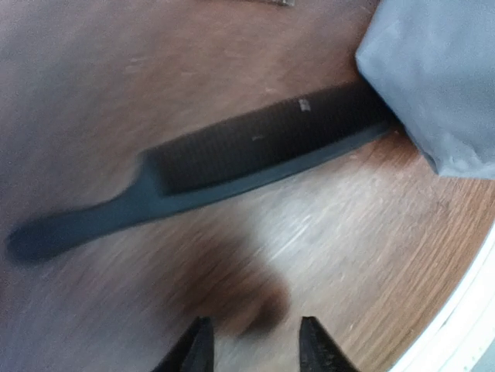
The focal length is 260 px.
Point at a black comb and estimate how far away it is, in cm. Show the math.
Location: (251, 150)
Edges: (184, 136), (207, 204)
Size in the image = sqrt((207 - 184)^2 + (204 - 136)^2) = 72 px
Actual size: about 2.7 cm
Depth = focal length * actual size / size in the image = 260 * 2.7 / 72 = 9.8 cm
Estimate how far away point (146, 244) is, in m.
0.093
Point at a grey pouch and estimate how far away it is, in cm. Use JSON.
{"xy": [425, 54], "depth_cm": 6.4}
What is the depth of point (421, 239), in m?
0.119
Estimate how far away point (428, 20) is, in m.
0.062
